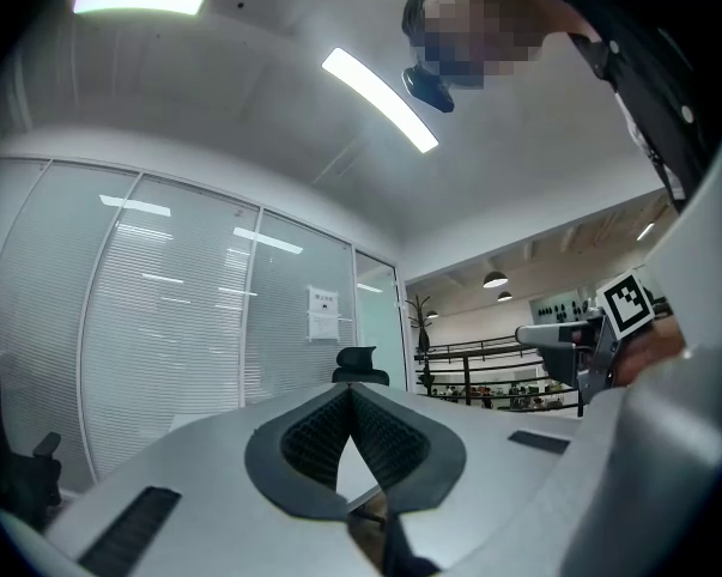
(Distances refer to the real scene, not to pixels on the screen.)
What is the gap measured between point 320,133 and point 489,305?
22.359ft

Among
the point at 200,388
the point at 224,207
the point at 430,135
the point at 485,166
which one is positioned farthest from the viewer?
the point at 485,166

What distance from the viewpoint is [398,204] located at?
10.114ft

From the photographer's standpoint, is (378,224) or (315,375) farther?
(378,224)

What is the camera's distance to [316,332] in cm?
149.3

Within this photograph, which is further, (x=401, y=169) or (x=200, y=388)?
(x=401, y=169)

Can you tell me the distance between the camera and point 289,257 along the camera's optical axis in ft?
4.924

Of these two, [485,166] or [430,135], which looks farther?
[485,166]

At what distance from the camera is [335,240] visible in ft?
6.508

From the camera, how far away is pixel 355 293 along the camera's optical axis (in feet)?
6.402

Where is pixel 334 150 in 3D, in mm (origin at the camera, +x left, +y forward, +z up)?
(318, 2030, 1815)

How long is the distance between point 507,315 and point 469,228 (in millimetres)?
4916

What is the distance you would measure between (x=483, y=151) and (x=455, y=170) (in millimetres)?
501

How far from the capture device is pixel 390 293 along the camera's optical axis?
2.557m

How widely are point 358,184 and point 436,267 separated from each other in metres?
1.744

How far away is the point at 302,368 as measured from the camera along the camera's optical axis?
131.2cm

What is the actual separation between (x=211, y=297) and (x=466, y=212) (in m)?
3.088

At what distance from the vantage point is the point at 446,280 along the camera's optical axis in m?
6.186

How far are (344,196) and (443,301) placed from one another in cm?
561.8

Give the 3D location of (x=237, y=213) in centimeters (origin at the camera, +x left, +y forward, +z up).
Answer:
(100.7, 124.9, 63.1)

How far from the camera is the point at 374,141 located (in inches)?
79.76

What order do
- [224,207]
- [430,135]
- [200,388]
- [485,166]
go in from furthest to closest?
[485,166], [430,135], [224,207], [200,388]

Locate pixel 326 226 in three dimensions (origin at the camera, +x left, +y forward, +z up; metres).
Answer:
(0.379, 1.926, 0.687)
